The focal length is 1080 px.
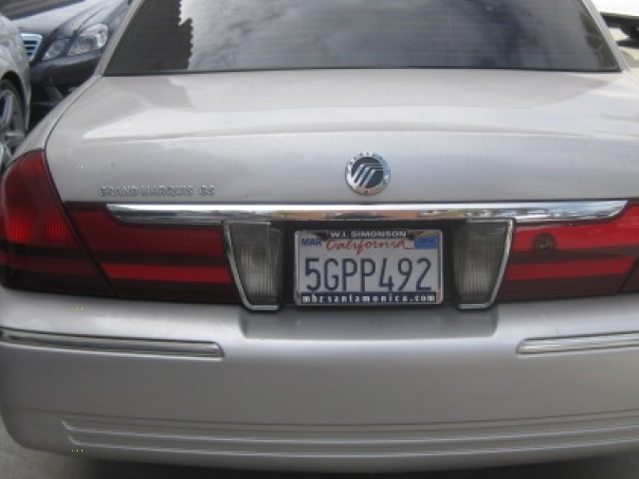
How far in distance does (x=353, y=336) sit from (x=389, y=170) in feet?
1.22

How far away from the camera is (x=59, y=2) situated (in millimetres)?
8660

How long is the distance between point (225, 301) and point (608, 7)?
12.4m

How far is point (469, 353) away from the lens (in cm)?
235

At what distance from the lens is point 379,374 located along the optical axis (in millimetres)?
2348

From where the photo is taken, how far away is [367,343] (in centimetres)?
236

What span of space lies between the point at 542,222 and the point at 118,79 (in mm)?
1440

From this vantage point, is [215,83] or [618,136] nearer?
[618,136]

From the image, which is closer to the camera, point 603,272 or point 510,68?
point 603,272

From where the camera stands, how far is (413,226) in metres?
2.37

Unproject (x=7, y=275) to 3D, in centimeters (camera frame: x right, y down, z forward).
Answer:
(-74, 9, 260)

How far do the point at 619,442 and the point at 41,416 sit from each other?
1337mm

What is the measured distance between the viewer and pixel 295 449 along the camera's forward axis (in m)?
2.44

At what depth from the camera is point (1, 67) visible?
6163 mm

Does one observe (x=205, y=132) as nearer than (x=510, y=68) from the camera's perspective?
Yes

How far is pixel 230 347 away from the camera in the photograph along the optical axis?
2.37 meters

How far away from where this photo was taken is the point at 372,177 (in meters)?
2.34

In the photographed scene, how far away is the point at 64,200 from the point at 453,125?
0.91 metres

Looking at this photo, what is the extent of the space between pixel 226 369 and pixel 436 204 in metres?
0.58

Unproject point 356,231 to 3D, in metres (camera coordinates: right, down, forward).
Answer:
(0.08, -0.02, 2.38)

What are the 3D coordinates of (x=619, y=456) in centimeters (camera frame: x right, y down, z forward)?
(93, 67, 331)
